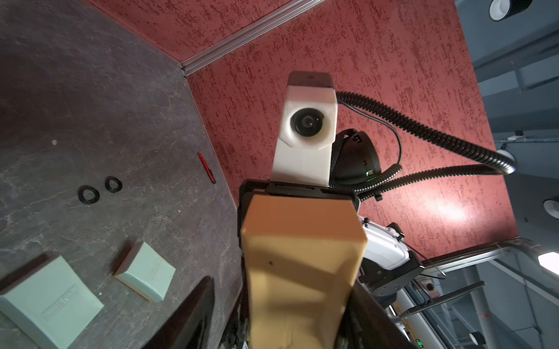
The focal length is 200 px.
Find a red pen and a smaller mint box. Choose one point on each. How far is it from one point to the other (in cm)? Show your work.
Red pen: pixel (208, 171), depth ≈ 62.4 cm
Smaller mint box: pixel (144, 270), depth ≈ 29.8 cm
Offset across the image ≈ 14.6 cm
Depth offset = 62.4 - 29.8 = 32.6 cm
Total distance = sqrt(offset across the image^2 + depth offset^2) = sqrt(14.6^2 + 32.6^2) = 35.7 cm
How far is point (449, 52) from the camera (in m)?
0.66
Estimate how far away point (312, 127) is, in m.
0.12
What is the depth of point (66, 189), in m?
0.26
